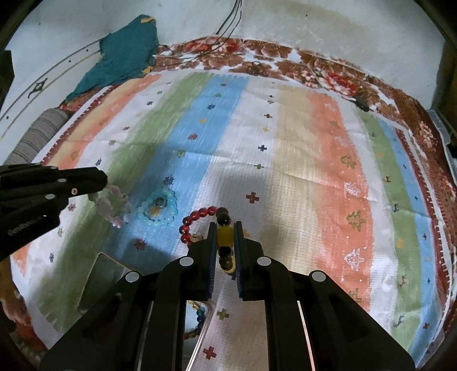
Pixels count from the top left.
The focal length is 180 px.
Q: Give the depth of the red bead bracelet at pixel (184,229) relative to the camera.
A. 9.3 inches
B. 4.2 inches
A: A
